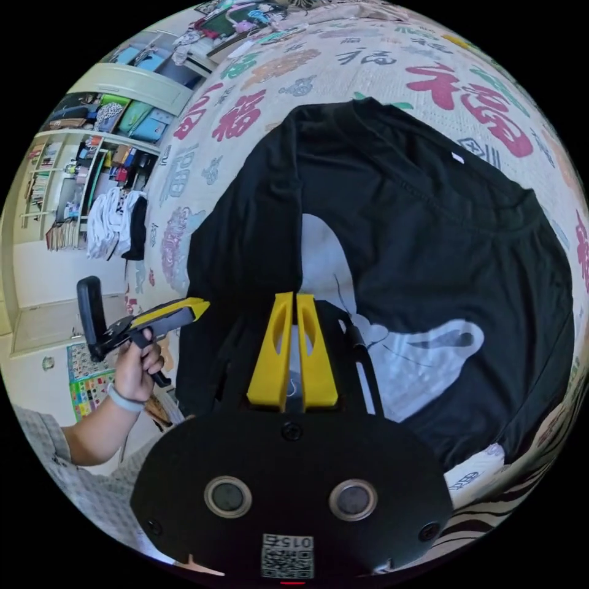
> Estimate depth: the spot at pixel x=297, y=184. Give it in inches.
6.3in
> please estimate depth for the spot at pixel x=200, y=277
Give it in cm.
24.9cm
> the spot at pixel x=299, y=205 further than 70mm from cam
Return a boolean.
True
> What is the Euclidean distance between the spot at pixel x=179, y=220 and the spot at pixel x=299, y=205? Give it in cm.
28.0cm
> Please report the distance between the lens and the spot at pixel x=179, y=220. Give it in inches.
11.3in
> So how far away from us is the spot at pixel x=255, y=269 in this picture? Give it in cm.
19.6cm
